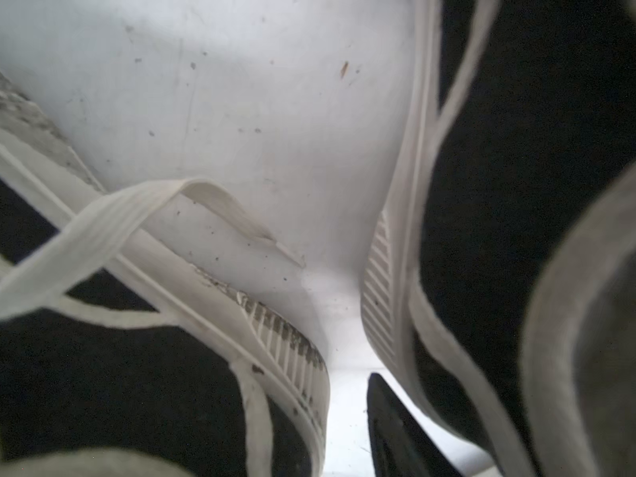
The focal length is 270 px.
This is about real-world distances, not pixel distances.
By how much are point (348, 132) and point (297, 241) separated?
47 millimetres

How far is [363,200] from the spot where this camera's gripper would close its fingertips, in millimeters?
75

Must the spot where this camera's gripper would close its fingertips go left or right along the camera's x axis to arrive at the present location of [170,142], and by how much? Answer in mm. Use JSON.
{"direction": "left", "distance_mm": 49}

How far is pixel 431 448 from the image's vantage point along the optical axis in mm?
68

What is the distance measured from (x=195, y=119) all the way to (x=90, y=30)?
4.4cm

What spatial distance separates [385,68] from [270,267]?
8.7cm

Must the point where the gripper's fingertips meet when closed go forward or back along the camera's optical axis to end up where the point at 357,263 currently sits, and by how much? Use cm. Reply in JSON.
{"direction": "forward", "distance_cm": 3.0}

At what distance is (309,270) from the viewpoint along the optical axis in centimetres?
12.3

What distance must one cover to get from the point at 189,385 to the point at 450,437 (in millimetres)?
156

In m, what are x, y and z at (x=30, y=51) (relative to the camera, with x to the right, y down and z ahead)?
(-0.104, -0.063, 0.086)

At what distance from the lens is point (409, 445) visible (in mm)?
66

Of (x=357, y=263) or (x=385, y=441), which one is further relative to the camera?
(x=357, y=263)

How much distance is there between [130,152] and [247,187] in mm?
48

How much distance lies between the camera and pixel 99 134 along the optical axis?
3.78 inches

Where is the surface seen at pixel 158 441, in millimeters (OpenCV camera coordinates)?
(-37, 43, 57)

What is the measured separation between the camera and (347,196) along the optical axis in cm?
11.5

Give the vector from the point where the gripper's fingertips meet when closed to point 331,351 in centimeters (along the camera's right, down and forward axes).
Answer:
(1.6, 0.3, 4.2)

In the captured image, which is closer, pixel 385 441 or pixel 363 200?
pixel 385 441

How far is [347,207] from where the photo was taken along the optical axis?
11.7 centimetres

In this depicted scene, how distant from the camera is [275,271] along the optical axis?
122 mm

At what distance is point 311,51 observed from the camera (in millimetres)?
98

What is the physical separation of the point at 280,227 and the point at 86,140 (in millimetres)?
83

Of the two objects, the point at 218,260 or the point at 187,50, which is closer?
the point at 187,50

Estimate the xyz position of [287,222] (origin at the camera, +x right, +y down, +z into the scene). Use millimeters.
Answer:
(-14, -6, 115)

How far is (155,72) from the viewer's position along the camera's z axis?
0.305 feet
